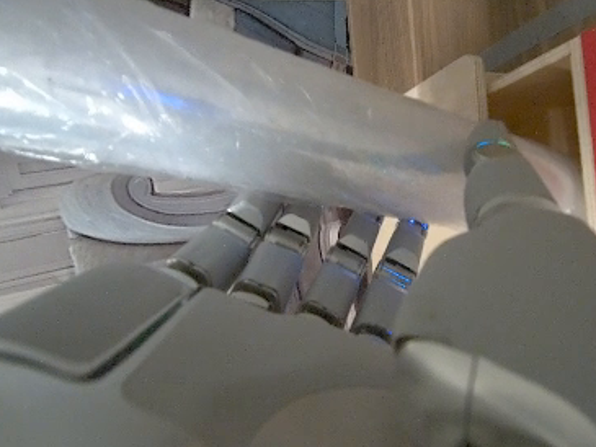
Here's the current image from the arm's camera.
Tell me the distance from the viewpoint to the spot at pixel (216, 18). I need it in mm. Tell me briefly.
About 514 mm.
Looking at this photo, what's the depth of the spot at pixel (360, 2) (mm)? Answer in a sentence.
The spot at pixel (360, 2) sits about 524 mm away.
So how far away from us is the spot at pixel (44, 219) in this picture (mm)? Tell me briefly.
Maybe 499 mm.
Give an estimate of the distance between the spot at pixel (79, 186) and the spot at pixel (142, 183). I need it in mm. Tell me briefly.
Roughly 65 mm.
